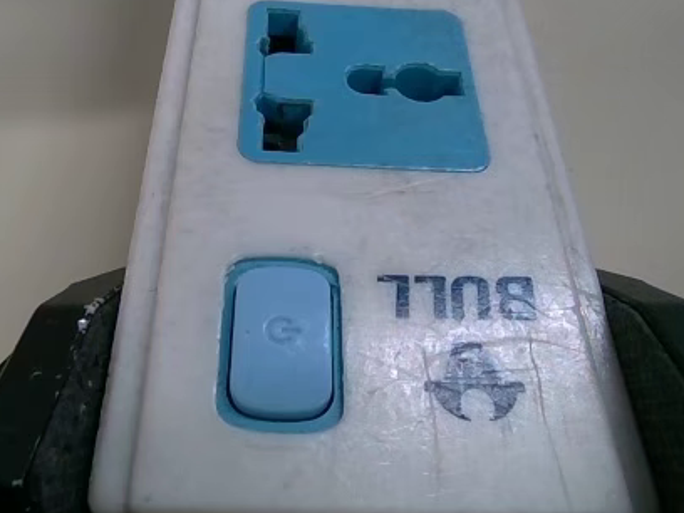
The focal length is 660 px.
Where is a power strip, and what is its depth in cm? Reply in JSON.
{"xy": [367, 383], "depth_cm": 6.9}
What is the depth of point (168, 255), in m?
0.08
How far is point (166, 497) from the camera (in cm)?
6.2
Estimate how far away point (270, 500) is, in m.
0.06
